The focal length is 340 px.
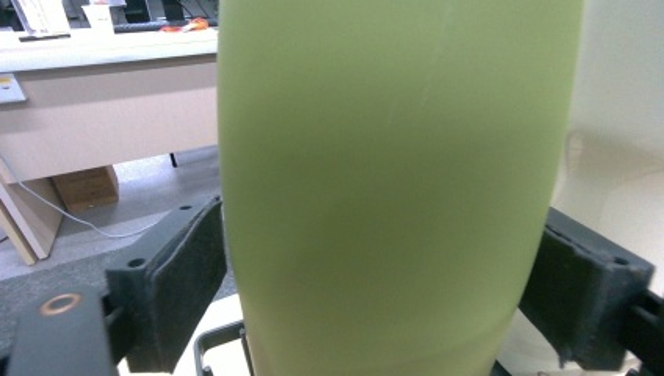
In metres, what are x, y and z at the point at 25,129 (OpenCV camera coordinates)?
(-1.006, -0.194, 1.109)

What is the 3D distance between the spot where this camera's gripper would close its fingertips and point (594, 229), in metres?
0.08

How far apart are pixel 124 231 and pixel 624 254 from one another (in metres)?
1.67

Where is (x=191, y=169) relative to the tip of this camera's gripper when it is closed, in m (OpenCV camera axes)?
(-0.803, -0.111, 1.807)

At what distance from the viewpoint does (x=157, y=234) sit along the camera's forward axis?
0.08m

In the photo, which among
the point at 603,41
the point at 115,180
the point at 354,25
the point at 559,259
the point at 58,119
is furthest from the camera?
the point at 115,180

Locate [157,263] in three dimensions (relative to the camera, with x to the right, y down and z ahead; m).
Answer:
(-0.034, 0.015, 0.067)

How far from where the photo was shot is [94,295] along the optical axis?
62mm

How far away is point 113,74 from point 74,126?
231mm

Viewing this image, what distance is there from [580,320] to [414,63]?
62 millimetres

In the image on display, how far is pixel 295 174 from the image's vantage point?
2.10 inches

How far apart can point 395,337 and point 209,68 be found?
135.2cm

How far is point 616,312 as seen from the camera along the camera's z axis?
0.07 m

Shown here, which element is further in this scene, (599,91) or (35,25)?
(35,25)

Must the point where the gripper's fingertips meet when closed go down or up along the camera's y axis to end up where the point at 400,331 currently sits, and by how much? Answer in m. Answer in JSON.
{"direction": "down", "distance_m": 0.019}

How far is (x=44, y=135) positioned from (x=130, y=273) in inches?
56.65

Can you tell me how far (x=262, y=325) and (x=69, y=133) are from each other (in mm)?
1430

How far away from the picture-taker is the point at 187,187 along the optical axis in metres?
1.75

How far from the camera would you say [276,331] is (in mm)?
68

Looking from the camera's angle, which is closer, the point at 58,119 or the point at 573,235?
the point at 573,235

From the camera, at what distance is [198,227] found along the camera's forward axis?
81mm

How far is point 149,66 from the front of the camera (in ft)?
3.81

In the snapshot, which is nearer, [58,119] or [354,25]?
[354,25]

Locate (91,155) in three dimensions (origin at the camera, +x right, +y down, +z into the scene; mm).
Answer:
(-879, -119, 1234)

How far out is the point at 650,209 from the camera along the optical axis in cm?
10.9

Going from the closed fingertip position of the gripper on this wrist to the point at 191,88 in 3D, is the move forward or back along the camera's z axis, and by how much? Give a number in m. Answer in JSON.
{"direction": "forward", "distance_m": 1.139}

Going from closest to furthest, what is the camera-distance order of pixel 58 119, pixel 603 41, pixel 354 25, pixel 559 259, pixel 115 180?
pixel 354 25 < pixel 559 259 < pixel 603 41 < pixel 58 119 < pixel 115 180
